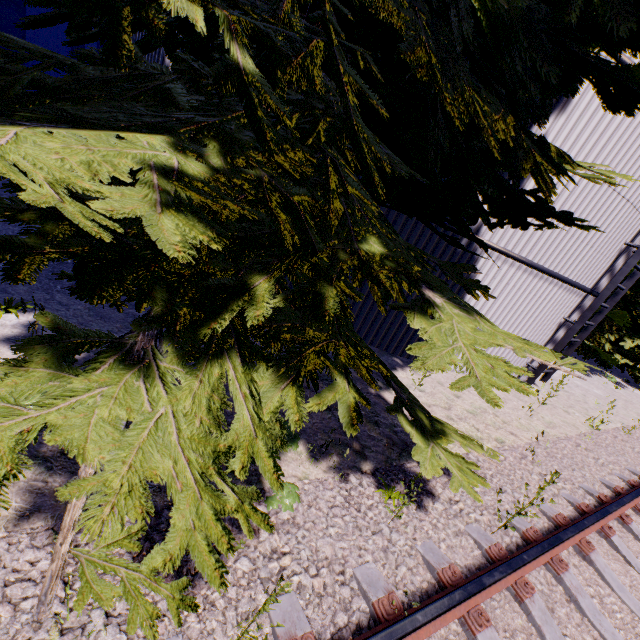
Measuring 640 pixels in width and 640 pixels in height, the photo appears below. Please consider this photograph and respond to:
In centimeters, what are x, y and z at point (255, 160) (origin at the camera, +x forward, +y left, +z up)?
(261, 53, 130)

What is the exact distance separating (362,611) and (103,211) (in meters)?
3.07

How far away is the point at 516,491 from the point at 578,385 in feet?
29.1

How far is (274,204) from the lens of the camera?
2.36 meters

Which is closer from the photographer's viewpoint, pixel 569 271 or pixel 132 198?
pixel 132 198

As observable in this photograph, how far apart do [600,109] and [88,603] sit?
8.41 meters

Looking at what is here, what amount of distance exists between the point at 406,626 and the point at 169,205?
3010mm

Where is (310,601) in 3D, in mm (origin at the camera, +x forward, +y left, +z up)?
(2314, 69, -2036)

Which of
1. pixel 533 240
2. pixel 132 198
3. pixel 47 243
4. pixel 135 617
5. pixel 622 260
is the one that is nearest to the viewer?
pixel 135 617

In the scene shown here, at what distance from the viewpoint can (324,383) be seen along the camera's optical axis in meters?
4.99

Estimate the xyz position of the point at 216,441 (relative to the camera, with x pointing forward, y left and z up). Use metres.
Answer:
(2.01, 0.65, -0.76)

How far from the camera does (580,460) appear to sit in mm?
5965

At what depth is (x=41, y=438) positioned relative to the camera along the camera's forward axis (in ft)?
8.77

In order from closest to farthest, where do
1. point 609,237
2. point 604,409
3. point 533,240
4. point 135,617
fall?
point 135,617, point 533,240, point 609,237, point 604,409

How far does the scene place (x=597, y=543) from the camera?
13.5 ft

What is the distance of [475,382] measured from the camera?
1.76 meters

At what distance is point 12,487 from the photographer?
7.59ft

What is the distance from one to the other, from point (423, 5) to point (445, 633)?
452 cm

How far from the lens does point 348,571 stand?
2.58 metres

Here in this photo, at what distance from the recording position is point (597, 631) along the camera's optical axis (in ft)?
9.94

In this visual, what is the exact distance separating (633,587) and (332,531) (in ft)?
12.5

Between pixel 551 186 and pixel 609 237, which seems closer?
pixel 551 186

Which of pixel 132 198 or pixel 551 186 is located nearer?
pixel 132 198
